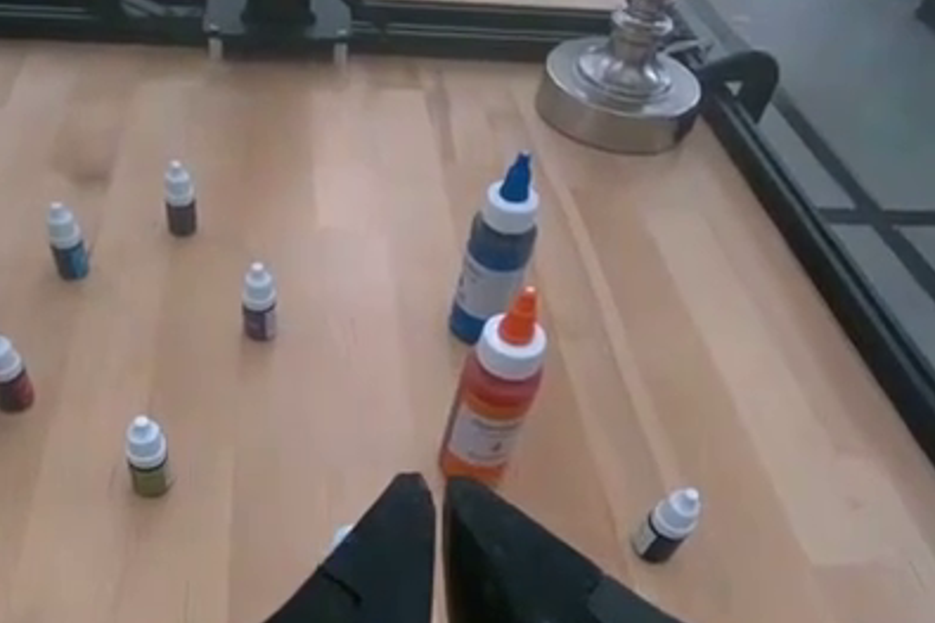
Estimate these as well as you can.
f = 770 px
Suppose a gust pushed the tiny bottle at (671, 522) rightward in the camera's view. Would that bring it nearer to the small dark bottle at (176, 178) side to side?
No.
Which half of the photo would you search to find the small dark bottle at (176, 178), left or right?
Left.
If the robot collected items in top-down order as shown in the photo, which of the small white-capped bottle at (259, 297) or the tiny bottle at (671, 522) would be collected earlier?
The small white-capped bottle.
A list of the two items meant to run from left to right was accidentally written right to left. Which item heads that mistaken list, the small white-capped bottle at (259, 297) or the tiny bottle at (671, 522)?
The tiny bottle.
